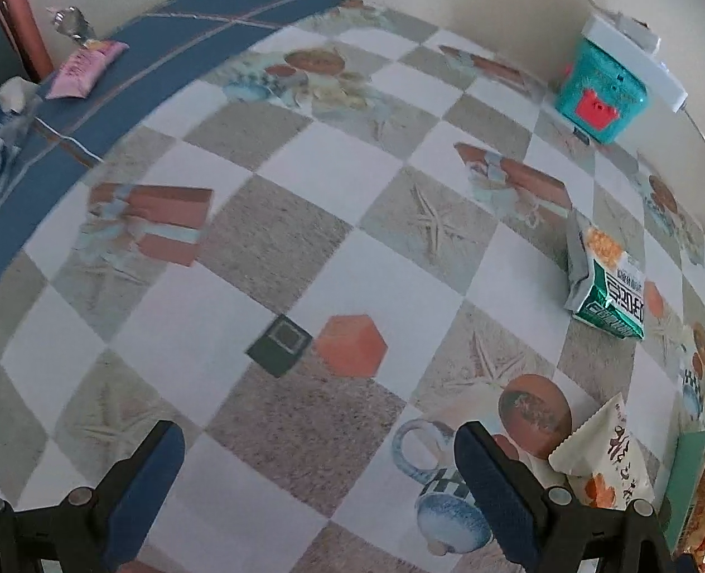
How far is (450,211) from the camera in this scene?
0.627 ft

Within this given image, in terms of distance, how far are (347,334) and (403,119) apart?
0.529ft

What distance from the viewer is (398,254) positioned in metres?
0.17

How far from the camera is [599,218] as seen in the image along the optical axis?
214 millimetres

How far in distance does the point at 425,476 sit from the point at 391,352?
0.06 metres

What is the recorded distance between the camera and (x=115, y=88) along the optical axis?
0.22 m

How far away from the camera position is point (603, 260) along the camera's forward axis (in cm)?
16.3

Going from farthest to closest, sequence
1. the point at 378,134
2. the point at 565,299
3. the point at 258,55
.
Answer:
the point at 258,55, the point at 378,134, the point at 565,299

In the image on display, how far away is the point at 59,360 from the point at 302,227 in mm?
150

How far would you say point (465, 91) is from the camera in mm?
253

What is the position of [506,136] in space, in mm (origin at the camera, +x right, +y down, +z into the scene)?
(122, -120, 232)

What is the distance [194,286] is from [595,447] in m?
0.22

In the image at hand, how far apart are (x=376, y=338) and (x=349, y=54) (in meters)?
0.25

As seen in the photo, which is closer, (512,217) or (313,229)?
(313,229)

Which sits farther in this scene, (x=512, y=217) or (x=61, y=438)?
(x=512, y=217)

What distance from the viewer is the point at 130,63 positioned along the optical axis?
0.24 m

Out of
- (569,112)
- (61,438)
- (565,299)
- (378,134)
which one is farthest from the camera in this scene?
(569,112)

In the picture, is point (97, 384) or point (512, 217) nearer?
point (97, 384)

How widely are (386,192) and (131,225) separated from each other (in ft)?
0.48

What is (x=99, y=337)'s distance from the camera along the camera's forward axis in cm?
13.7

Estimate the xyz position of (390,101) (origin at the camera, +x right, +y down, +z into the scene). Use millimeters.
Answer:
(31, -139, 229)

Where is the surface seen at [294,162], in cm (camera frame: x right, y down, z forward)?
(-3.2, -7.4, 19.2)

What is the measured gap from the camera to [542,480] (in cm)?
13.5
